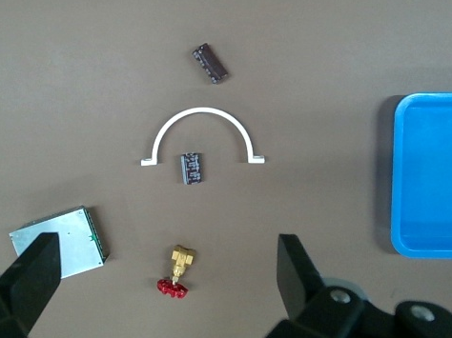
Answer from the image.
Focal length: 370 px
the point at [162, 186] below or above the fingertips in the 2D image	above
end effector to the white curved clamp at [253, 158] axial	42.4 centimeters
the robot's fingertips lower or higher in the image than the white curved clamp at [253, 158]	lower
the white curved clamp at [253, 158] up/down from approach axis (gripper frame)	down 4.5 centimeters
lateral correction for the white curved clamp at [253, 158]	right
